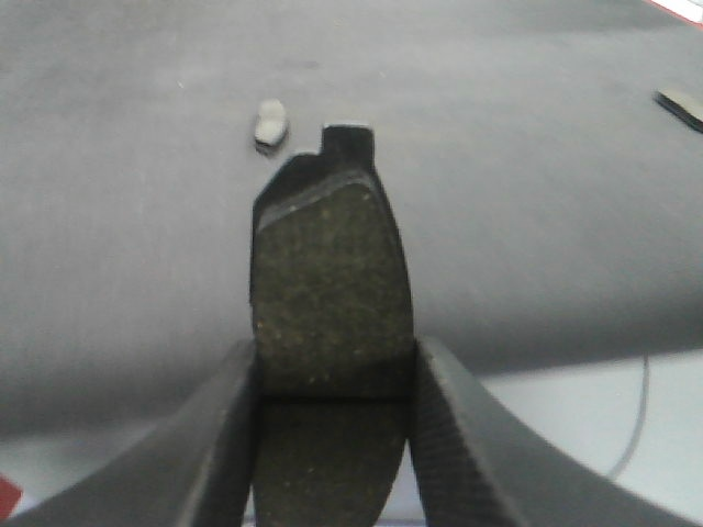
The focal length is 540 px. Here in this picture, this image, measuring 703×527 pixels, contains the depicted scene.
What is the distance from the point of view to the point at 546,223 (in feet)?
1.710

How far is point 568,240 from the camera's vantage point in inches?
19.76

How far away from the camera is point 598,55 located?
2.803 ft

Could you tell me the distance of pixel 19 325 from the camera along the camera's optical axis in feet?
1.343

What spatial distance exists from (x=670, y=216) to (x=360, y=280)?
0.533 m

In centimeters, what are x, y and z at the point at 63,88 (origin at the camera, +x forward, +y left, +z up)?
(70.4, 34.9, 19.7)

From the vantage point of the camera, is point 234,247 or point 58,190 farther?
point 58,190

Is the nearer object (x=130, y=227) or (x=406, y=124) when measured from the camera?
(x=130, y=227)

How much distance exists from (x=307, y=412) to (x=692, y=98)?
0.786 metres

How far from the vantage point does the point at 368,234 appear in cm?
10.8

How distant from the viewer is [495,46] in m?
0.873

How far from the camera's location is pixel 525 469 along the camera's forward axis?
0.231 ft

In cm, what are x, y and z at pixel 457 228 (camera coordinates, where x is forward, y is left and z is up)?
(50.9, -11.3, 1.2)

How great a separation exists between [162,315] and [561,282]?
32.9cm

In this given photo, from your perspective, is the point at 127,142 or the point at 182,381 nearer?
the point at 182,381

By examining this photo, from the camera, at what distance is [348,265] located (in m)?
0.110

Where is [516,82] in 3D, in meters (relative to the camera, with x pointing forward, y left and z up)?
(0.765, -0.252, 0.222)

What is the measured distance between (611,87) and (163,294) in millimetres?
663

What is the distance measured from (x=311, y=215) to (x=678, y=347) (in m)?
0.458

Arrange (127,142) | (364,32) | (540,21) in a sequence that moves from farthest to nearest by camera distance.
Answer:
(540,21) → (364,32) → (127,142)

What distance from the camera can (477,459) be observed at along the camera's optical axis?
0.072m

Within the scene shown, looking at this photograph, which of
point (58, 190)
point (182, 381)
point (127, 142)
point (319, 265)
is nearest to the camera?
point (319, 265)

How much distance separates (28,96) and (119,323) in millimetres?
425
